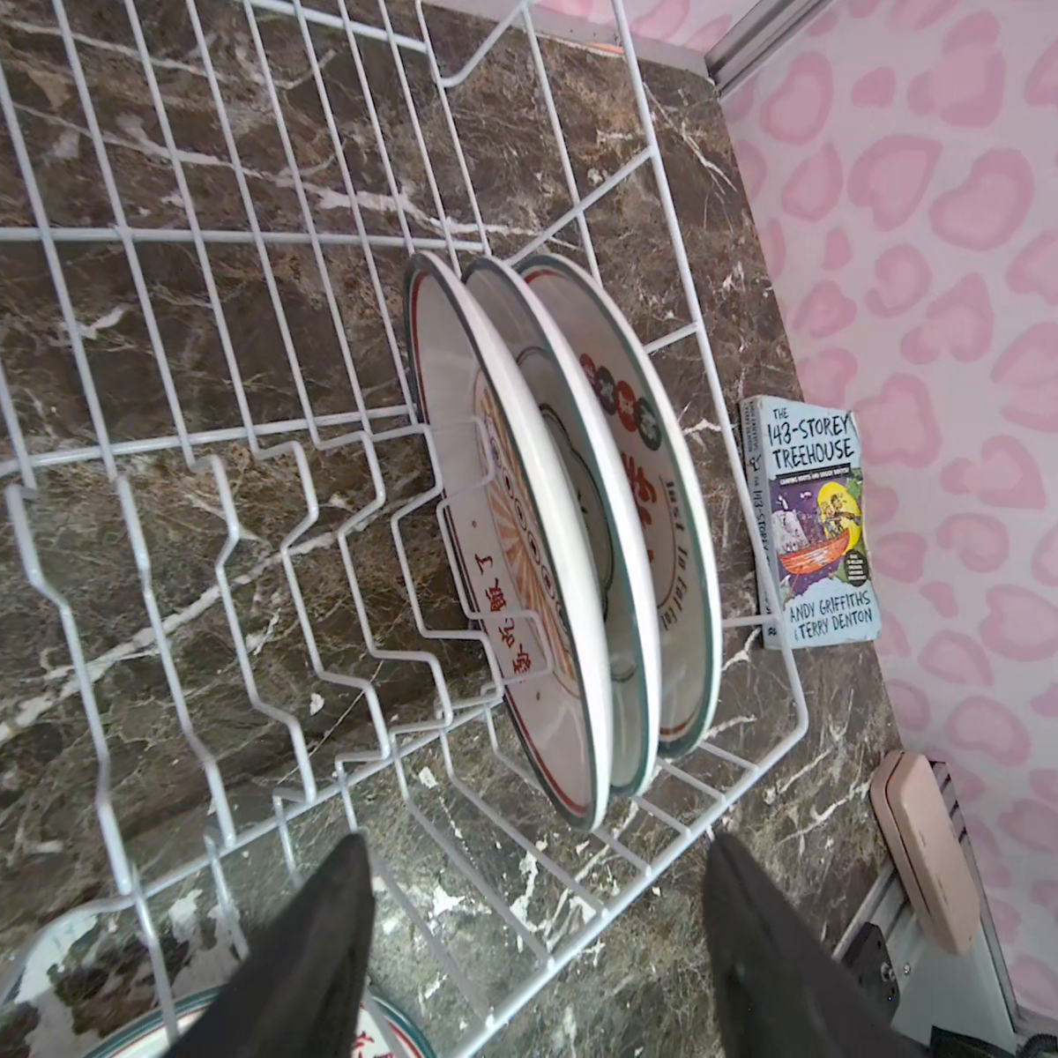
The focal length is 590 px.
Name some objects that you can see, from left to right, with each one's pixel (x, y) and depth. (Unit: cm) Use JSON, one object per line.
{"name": "white plate", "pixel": [576, 421], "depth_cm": 15.4}
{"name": "white plate", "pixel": [644, 426], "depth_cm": 17.2}
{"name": "book", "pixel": [804, 473], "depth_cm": 51.2}
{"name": "pink rectangular case", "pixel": [908, 800], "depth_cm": 53.2}

